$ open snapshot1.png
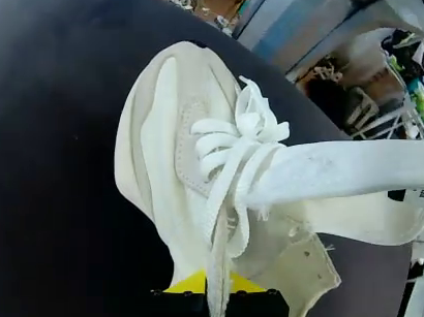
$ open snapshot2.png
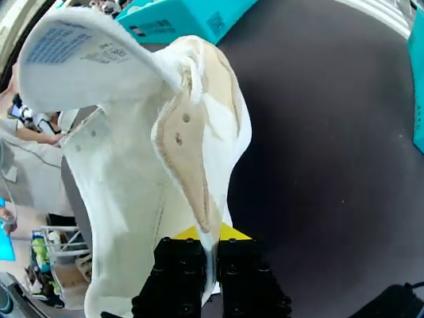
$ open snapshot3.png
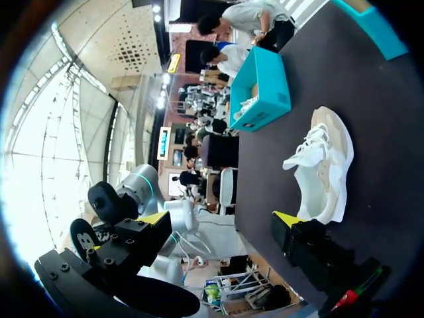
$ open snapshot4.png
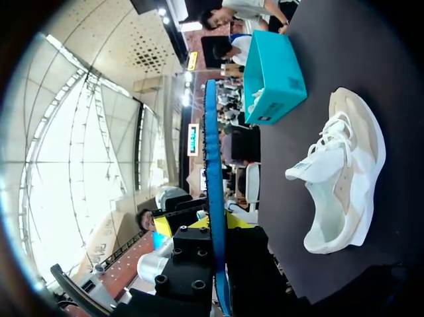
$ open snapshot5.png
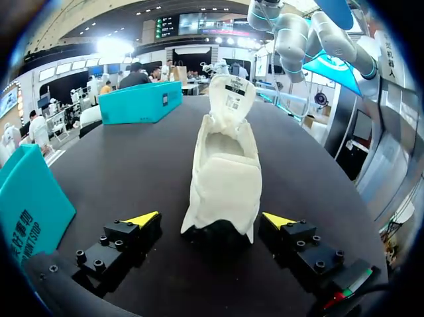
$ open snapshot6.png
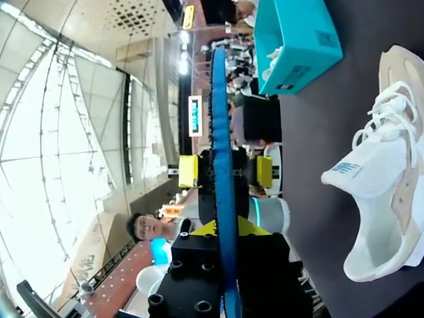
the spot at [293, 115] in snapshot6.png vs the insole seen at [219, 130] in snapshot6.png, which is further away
the spot at [293, 115] in snapshot6.png

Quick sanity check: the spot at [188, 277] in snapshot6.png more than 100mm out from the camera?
no

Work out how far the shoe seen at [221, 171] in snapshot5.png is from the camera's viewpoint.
105mm

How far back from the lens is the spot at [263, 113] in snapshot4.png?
520mm

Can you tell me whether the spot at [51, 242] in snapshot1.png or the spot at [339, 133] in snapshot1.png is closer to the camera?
the spot at [51, 242] in snapshot1.png

